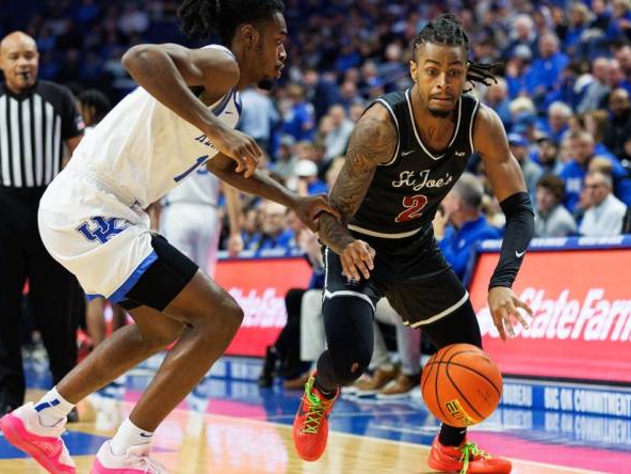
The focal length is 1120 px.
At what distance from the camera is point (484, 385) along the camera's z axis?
479 cm

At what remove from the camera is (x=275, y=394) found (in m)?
9.47

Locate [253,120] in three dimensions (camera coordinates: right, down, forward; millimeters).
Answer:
(-958, -1795, 17309)

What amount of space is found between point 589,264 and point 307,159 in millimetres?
7172

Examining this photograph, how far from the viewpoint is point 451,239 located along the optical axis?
30.2 ft

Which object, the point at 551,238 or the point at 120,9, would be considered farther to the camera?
the point at 120,9

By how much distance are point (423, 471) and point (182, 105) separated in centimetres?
224

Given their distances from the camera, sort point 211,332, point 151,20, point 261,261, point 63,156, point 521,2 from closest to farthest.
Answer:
1. point 211,332
2. point 63,156
3. point 261,261
4. point 521,2
5. point 151,20

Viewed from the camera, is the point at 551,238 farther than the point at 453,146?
Yes

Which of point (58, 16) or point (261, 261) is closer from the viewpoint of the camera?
point (261, 261)

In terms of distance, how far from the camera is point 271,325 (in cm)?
1097

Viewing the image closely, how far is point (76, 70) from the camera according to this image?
22.8 m

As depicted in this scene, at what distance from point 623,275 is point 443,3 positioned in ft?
50.3

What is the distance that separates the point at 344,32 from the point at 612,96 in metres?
11.6

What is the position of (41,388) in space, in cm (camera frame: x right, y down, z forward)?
(-240, 132, 986)

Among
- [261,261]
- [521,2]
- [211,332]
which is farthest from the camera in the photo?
[521,2]

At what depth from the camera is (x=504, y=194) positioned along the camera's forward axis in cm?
521

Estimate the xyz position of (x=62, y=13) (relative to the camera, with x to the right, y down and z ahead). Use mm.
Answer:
(-5724, -5049, 25504)

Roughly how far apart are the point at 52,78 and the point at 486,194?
46.7 ft

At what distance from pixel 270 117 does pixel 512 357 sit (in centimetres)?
985

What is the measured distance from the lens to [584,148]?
10.8 meters

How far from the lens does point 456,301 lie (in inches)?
209

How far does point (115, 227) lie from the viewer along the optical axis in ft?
14.5
